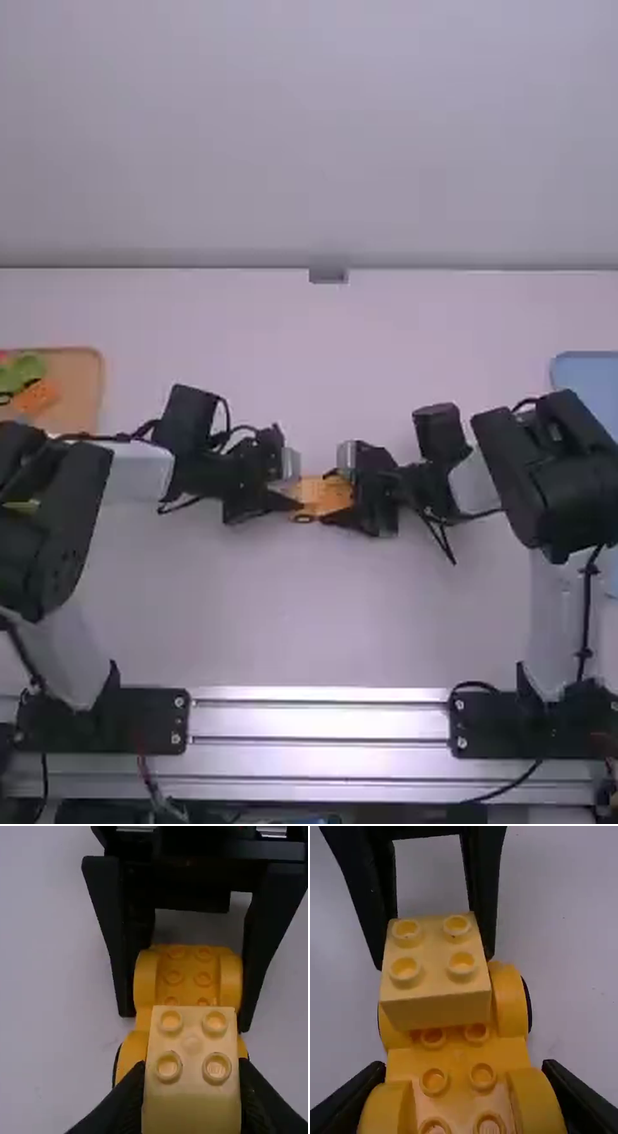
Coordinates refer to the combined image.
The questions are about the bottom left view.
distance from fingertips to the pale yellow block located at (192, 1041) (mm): 15
